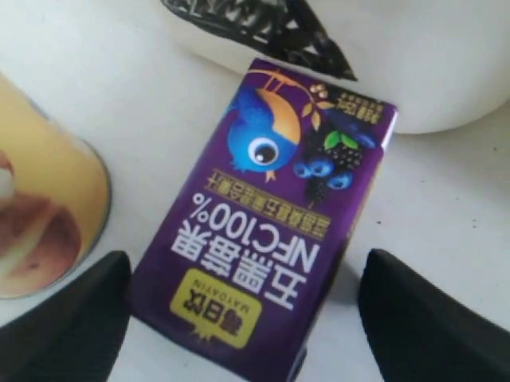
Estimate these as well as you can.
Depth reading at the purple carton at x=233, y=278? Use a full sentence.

The camera's distance to the purple carton at x=233, y=278 comes out to 3.9 in.

